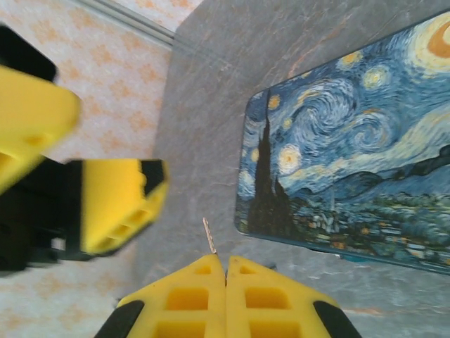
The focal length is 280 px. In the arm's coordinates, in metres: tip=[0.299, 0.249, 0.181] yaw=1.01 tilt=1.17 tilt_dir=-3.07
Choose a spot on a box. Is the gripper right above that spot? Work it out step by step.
Box: pixel (352, 169)
Going straight down, the gripper lands at: (430, 273)
Gap right in the image ≈ 0.001 m
Gap up in the image ≈ 0.057 m
Image right, in the arm's axes = (cos(yaw), sin(yaw)) = (cos(1.01), sin(1.01)) = (0.532, 0.847)
Image up, in the arm's axes = (-sin(yaw), cos(yaw)) = (-0.847, 0.532)
Move = gap right × image right + gap up × image up = 0.001 × (0.532, 0.847) + 0.057 × (-0.847, 0.532) = (-0.048, 0.031) m
New position = tip + move = (0.299, 0.249) + (-0.048, 0.031) = (0.251, 0.280) m
Distance to move = √((-0.048)² + 0.031²) = 0.057 m
Lined up (within 0.02 m)? 0.057 ≥ 0.02, so no
